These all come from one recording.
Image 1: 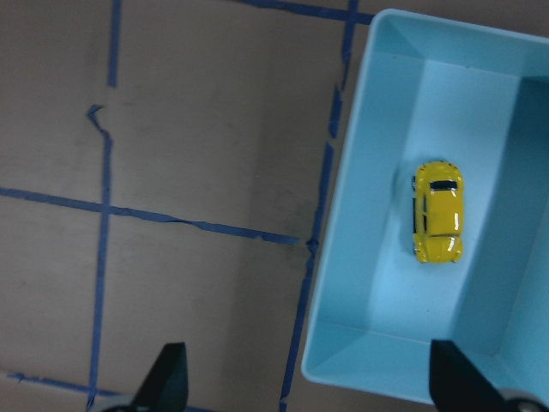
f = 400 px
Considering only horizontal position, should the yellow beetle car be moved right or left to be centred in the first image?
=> left
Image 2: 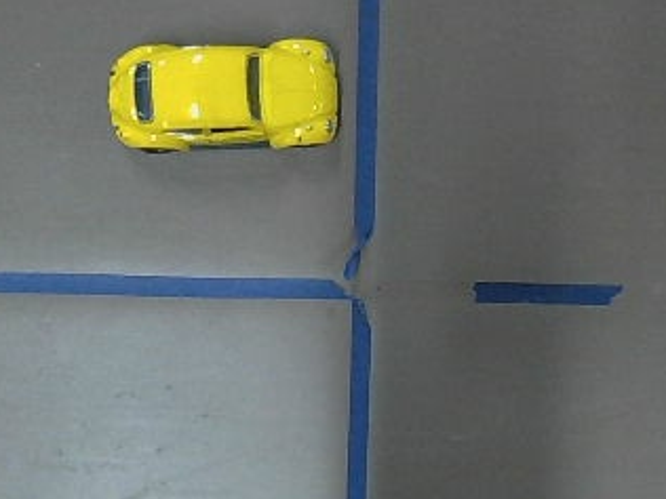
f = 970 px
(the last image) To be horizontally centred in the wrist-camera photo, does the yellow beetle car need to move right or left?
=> right
